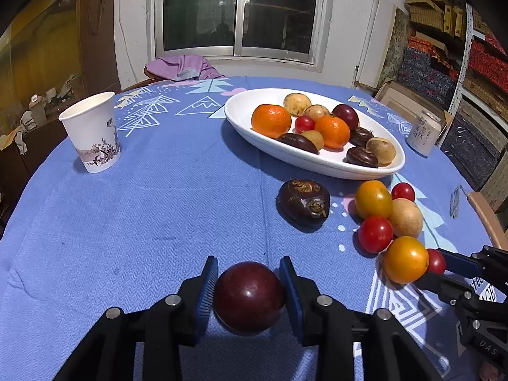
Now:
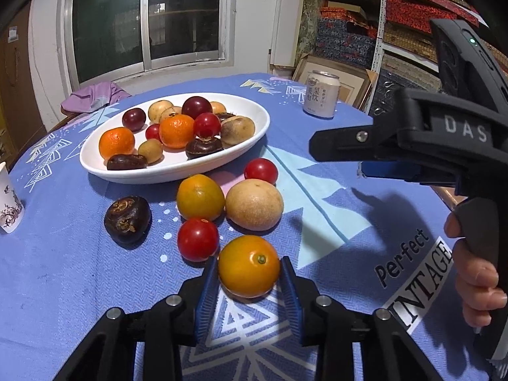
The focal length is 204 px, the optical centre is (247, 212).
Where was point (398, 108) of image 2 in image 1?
moved
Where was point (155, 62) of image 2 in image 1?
[246, 49]
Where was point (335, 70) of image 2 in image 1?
[415, 102]
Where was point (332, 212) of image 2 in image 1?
[439, 240]
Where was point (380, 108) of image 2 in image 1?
[449, 151]
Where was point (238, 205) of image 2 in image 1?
[404, 217]
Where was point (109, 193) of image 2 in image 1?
[265, 168]
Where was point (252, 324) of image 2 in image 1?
[403, 313]
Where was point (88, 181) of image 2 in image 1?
[226, 147]
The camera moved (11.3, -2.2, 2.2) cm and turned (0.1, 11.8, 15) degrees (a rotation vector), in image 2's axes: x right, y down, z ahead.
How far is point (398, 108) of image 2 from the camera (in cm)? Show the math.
In image 1: it moved, so can't triangulate
Depth ≈ 4.6 cm
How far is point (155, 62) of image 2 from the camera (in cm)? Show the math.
In image 1: (246, 49)
Lens distortion: too large to triangulate
Depth ≈ 98.5 cm
